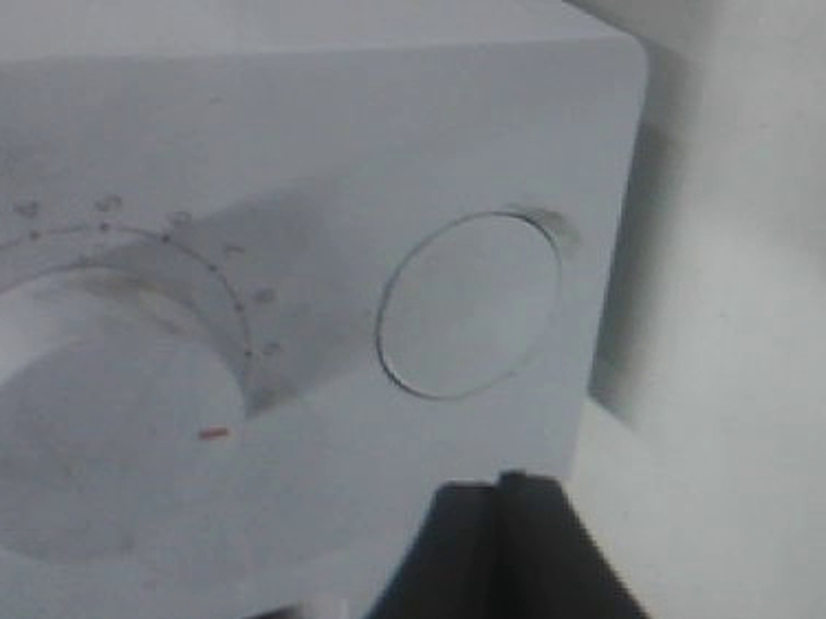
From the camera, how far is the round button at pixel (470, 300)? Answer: 17.9 cm
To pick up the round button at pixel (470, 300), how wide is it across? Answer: 3.5 cm
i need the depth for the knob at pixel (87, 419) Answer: 13.6 cm
